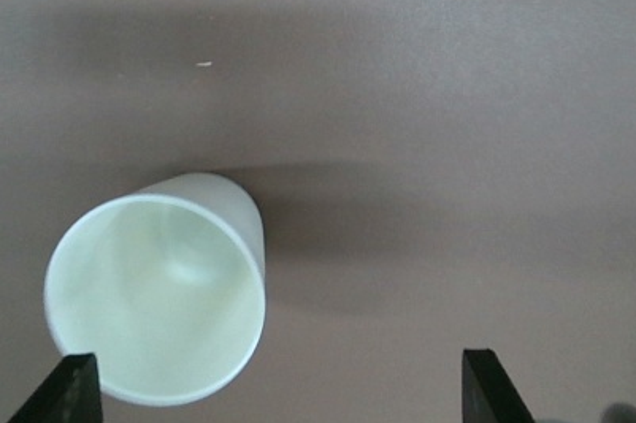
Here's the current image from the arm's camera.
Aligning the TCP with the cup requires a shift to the left.
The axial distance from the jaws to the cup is eleven centimetres.
